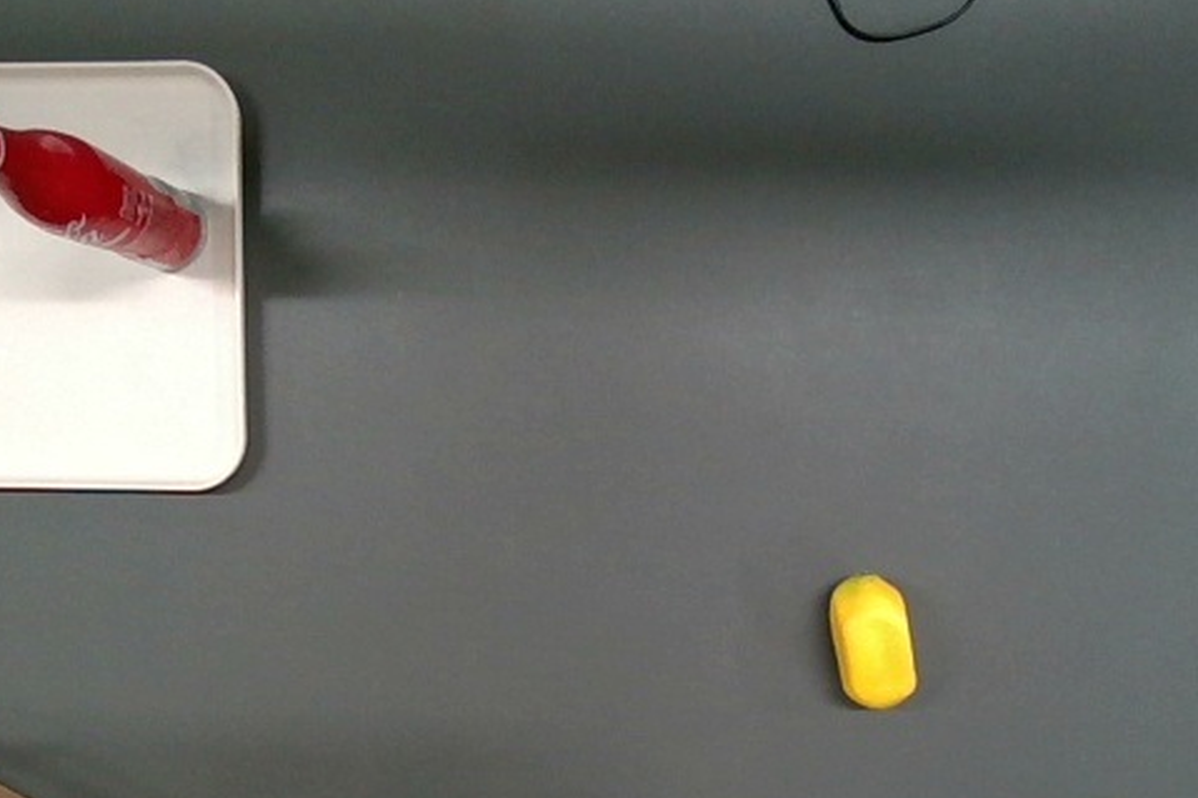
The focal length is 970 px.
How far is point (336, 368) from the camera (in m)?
0.612
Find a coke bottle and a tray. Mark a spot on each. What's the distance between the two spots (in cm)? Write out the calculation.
Coke bottle: at (61, 183), depth: about 48.1 cm
Tray: at (36, 371), depth: about 62.2 cm
Offset in the image plane: about 12.0 cm
Depth offset = 62.2 - 48.1 = 14.1 cm
Straight-line distance = sqrt(offset in the image plane^2 + depth offset^2) = sqrt(12.0^2 + 14.1^2) = 18.5 cm
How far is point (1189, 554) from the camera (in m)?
0.594
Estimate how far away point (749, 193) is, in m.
0.588
